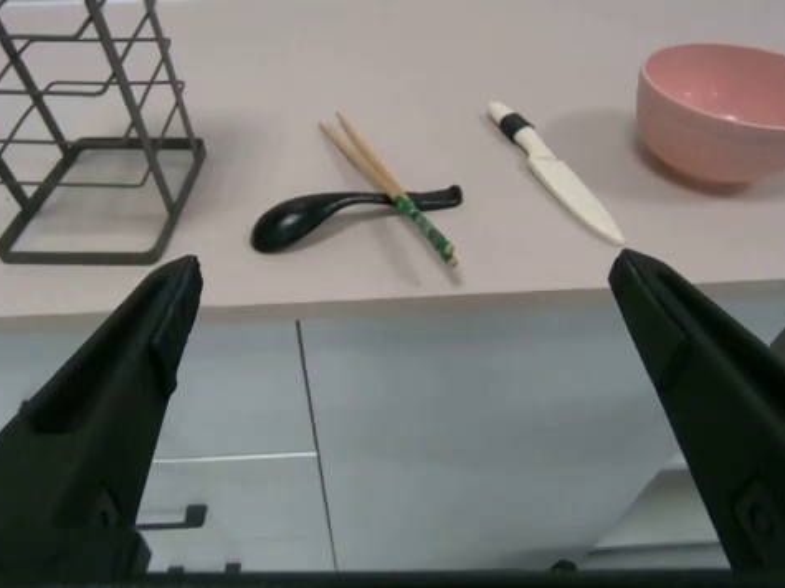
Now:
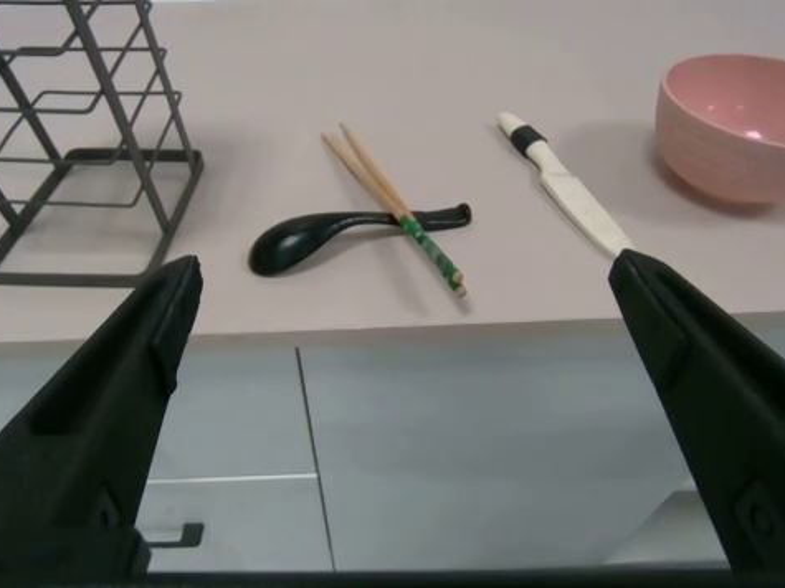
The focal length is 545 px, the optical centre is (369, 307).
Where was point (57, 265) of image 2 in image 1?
[67, 244]
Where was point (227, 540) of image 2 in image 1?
[229, 522]
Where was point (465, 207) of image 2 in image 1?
[456, 188]
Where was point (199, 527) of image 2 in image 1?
[202, 509]
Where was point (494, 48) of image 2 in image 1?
[485, 43]
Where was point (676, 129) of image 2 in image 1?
[656, 114]
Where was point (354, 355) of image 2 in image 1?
[352, 328]
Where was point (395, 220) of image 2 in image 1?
[390, 200]
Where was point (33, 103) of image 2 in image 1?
[44, 91]
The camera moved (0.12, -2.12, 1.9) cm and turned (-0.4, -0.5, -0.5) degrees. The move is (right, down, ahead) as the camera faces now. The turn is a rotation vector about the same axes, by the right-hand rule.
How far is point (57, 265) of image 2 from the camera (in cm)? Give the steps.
Same point in image 1: (67, 244)
Lens distortion: small
Without the rotation = (67, 244) rotated by (0.4, 0.5, 0.5) degrees = (74, 238)
Parallax in y = 238 - 265 = -27 px
Pixels from centre = 238 - 307 = -69 px
Depth = (focal length * move down - pixels from centre * move ahead) / parallax = (545 * (-2.12) - (-69) * 1.9) / (-27) = (-1155.4 - (-131.1)) / (-27) = -1024.3 / (-27) = 37.9 cm
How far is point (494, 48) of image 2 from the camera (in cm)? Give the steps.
Same point in image 1: (485, 43)
Lens distortion: small
Without the rotation = (485, 43) rotated by (0.4, 0.5, 0.5) degrees = (493, 39)
Parallax in y = 39 - 48 = -9 px, too small to triangulate
Depth ~ 63.1 cm
